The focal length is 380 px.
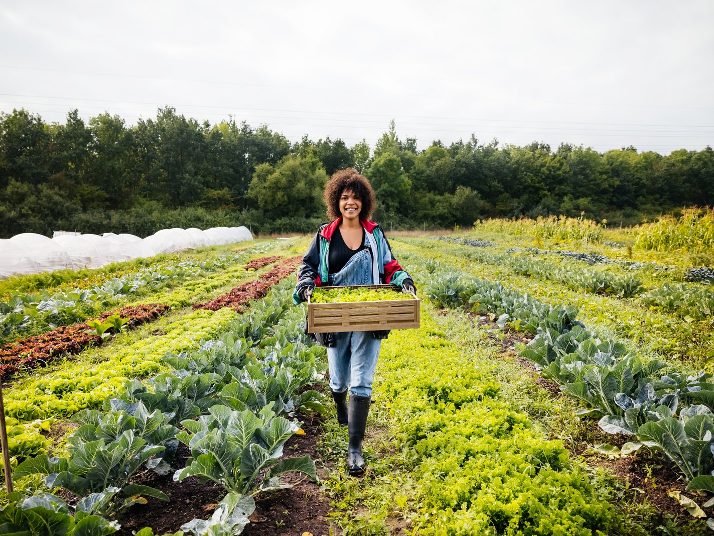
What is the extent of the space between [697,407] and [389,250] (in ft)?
8.73

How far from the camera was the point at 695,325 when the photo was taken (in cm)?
620

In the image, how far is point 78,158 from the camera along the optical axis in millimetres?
38906

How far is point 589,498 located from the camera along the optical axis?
2.55 metres

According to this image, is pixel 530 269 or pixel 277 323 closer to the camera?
pixel 277 323

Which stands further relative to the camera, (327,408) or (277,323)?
(277,323)

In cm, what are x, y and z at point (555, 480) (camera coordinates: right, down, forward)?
(137, 146, 264)

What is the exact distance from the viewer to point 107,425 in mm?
2640

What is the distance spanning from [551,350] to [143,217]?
1470 inches

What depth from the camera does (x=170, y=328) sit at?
675 cm

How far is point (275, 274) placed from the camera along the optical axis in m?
12.6

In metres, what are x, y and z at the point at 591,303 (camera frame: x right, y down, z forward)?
(4.62, 0.70, 7.53)

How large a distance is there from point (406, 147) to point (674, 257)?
189ft

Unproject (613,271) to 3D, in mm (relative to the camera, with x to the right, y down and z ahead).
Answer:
(7909, 88, 11806)

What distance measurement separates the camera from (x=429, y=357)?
16.4 feet

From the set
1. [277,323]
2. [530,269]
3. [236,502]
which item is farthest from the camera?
[530,269]

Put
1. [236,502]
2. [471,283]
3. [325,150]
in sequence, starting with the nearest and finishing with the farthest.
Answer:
[236,502], [471,283], [325,150]

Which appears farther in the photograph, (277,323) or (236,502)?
(277,323)

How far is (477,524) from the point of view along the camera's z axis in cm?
232

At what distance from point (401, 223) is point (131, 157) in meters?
31.5

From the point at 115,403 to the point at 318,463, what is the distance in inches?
67.7

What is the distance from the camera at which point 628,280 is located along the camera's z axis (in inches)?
336

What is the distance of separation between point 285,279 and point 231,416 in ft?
26.3
